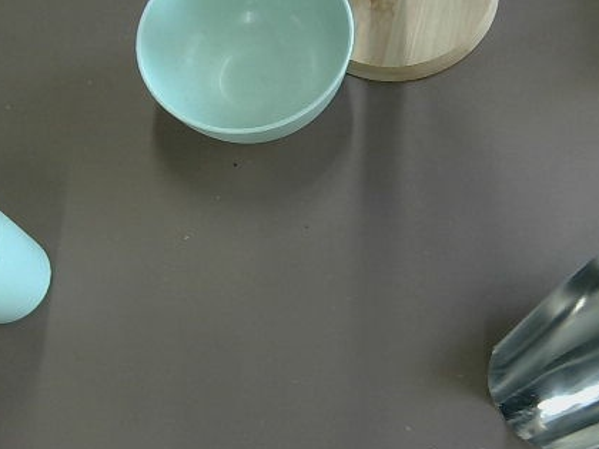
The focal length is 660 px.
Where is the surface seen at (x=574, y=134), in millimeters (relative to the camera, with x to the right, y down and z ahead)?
(181, -60, 424)

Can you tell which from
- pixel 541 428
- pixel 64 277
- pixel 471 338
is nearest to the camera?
pixel 541 428

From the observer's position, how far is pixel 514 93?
1.438ft

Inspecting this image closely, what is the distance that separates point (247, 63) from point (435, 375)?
243 mm

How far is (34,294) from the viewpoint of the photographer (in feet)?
1.365

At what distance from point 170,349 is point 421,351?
15.4 centimetres

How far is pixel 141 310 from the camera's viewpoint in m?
0.424

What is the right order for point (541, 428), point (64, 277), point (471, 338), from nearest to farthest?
point (541, 428), point (471, 338), point (64, 277)

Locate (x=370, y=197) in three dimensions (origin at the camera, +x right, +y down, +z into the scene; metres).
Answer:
(0.046, -0.018, 0.428)

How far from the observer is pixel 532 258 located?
40.4 centimetres

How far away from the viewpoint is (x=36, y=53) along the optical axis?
0.490 meters

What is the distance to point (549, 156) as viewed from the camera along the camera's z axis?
1.384 ft

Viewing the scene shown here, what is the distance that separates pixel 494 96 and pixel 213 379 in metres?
0.261

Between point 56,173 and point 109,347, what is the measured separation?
0.416 feet

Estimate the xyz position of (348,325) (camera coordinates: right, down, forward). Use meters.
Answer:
(0.030, 0.062, 0.405)

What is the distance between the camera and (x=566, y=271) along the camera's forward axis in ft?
1.309

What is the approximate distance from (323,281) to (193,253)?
0.086 metres

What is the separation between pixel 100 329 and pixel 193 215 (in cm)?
9.2

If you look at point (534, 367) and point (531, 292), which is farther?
point (531, 292)

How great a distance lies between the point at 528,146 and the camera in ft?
1.396

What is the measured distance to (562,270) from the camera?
40.0 centimetres

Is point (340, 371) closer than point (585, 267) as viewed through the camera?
No

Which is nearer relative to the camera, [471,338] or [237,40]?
[471,338]
